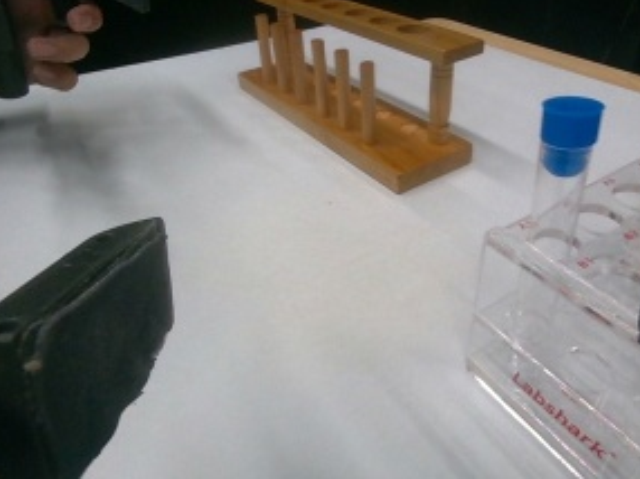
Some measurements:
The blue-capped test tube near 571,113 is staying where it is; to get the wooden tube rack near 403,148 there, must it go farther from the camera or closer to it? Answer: Closer
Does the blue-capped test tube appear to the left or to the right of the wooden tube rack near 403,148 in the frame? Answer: Right
